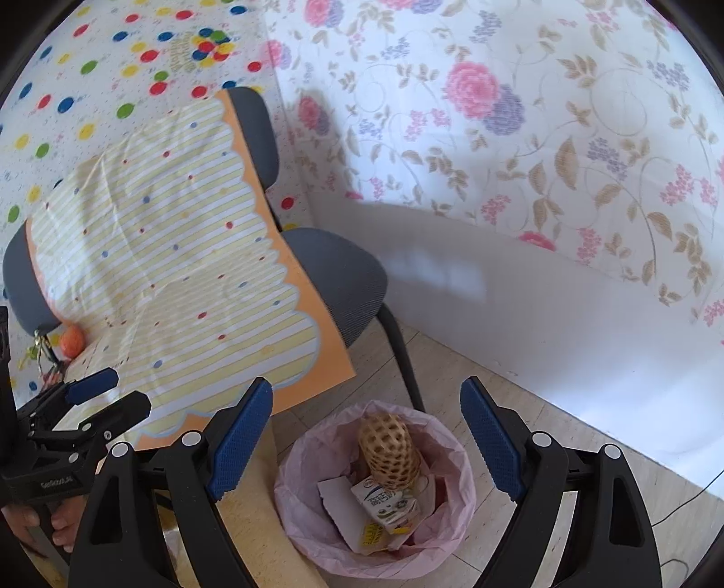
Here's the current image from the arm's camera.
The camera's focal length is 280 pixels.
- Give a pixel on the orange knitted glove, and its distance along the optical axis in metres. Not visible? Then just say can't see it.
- can't see it
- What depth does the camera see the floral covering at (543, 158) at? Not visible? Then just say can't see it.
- About 0.329m.
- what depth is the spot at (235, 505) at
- It's roughly 0.243m from the lens.
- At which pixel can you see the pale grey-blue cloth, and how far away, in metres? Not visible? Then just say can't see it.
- can't see it
